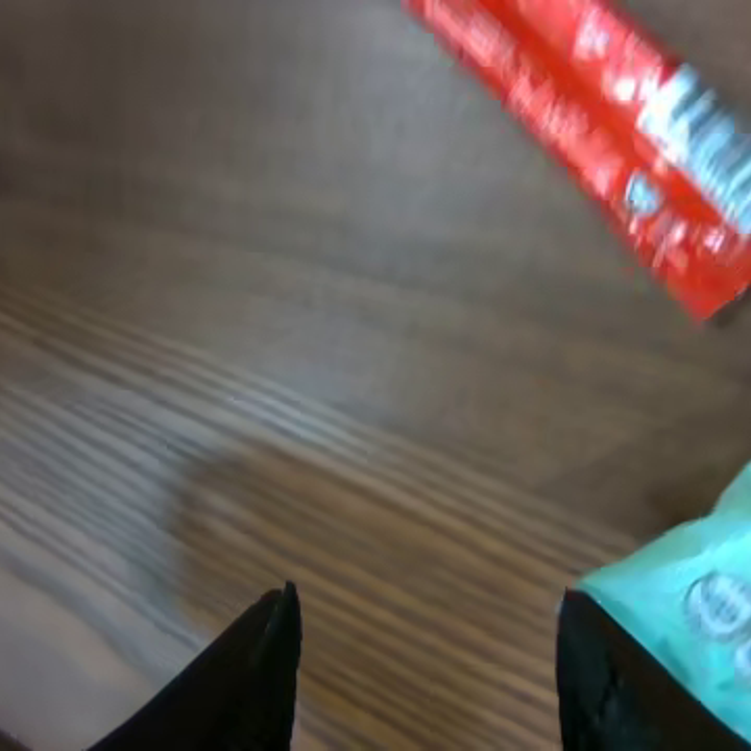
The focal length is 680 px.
Vertically, in the tool's frame, how far is it from the tool tip's line to the red wrapper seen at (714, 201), in centimetres? -> 4.7 cm up
how far ahead of the gripper tips is the red wrapper along its axis
Use centimetres. -> 6.4 cm
